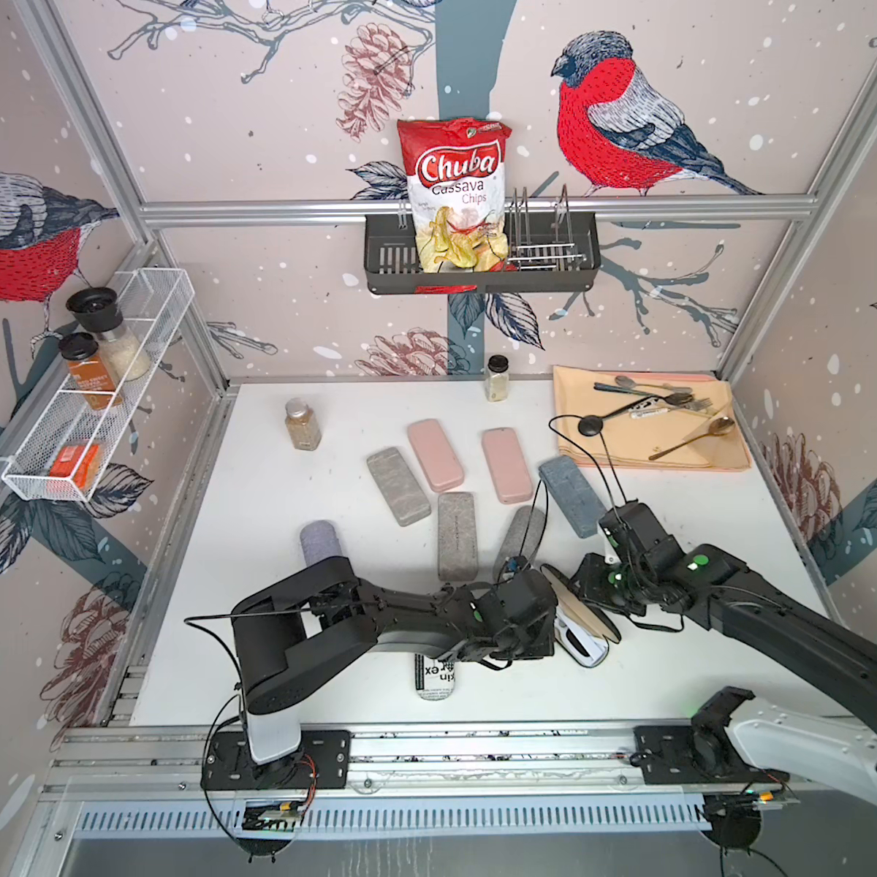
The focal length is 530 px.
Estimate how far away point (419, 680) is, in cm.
79.3
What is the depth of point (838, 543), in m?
0.94
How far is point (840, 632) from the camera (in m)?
0.49
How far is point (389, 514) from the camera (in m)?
1.00
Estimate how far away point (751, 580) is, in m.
0.57
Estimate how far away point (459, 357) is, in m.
1.25
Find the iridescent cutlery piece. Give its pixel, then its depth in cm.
(597, 384), 121.6 cm
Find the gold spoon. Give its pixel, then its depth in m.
(723, 424), 1.115 m
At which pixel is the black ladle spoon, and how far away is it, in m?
(590, 424), 1.134 m
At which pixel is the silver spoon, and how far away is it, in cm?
(624, 379), 121.4 cm
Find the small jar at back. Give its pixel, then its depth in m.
(499, 383), 1.148 m
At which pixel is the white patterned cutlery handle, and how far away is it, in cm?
(649, 408), 116.4 cm
